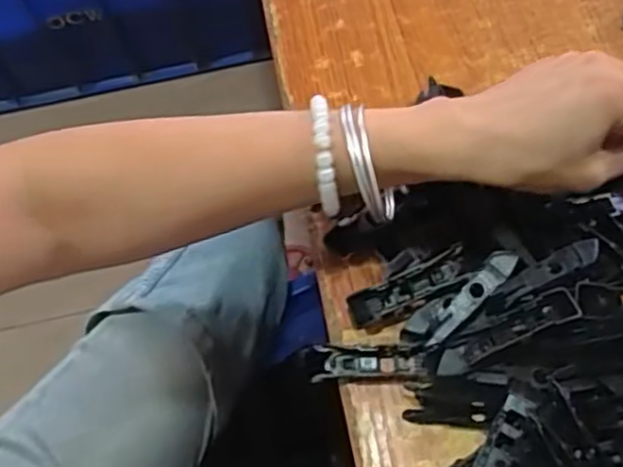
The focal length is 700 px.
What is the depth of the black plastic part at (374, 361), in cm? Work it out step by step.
Opposite edges: (307, 363), (426, 362)
Real size ≈ 6.3 cm
Size in pixels = √((426 − 307)² + (363 − 362)²) = 119 px
Depth = focal length × real size ÷ size in pixels = 700 × 6.3 ÷ 119 = 37.1 cm
